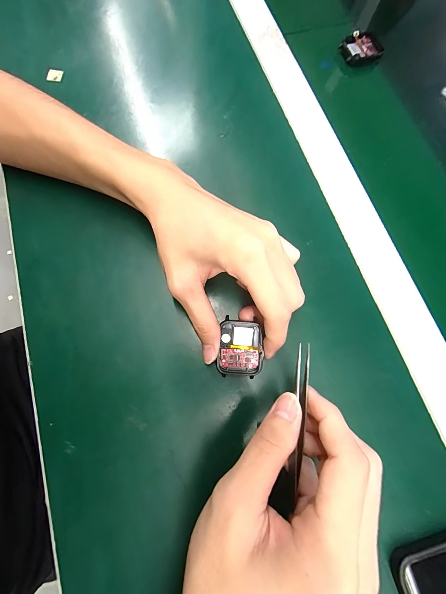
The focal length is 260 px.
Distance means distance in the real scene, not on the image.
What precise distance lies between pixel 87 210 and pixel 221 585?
27.6 cm

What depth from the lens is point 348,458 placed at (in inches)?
5.50

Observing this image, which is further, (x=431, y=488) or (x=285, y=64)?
(x=285, y=64)

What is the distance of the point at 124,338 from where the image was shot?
22.0cm

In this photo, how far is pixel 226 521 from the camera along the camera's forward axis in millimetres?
141

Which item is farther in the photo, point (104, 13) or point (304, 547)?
point (104, 13)

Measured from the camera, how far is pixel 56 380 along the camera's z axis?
21.2 centimetres

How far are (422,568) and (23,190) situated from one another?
439 mm

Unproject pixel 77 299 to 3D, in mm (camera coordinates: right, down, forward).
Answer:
(-124, 1, 217)

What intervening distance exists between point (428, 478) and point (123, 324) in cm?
26.8

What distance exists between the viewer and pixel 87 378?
0.692 feet

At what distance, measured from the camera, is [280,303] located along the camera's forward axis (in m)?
0.177

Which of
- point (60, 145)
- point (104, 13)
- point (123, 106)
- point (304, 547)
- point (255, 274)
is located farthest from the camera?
point (104, 13)

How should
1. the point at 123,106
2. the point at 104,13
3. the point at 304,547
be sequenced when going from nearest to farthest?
the point at 304,547 < the point at 123,106 < the point at 104,13

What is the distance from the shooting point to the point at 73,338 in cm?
21.6

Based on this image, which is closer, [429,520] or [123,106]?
[429,520]

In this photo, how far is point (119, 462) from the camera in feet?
0.653

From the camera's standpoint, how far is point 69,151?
0.648 ft

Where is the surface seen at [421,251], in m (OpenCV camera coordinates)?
(0.953, -0.226, 1.295)

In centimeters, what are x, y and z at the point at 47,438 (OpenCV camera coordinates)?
(-13.7, 10.9, 20.1)

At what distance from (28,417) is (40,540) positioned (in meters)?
0.171

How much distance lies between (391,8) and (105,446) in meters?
1.351

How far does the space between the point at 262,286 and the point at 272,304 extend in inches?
0.57
